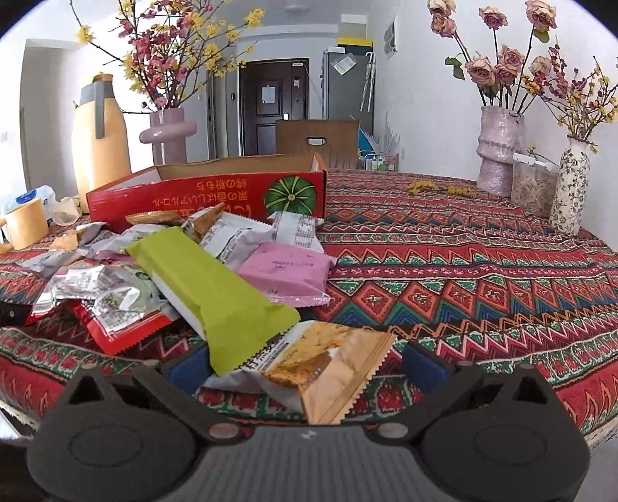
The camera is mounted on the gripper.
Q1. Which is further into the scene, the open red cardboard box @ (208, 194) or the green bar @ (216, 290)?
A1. open red cardboard box

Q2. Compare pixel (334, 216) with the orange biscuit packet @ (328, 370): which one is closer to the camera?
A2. orange biscuit packet @ (328, 370)

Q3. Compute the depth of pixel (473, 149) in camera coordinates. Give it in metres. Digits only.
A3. 0.933

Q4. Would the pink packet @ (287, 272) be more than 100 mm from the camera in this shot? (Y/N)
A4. Y

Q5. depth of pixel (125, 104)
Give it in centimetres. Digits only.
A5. 207.2

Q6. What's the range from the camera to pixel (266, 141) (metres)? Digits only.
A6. 4.401

